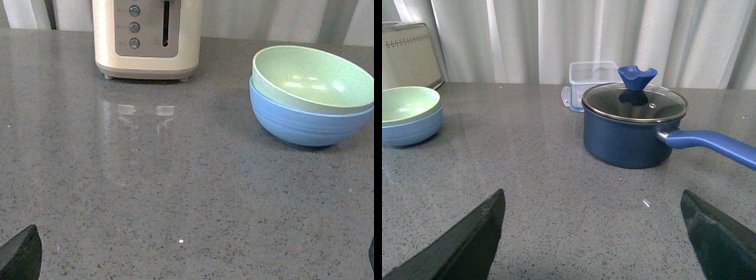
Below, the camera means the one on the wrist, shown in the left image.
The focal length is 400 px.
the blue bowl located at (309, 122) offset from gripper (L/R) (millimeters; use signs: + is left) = -134
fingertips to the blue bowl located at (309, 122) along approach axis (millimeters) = 276
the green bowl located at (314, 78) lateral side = right
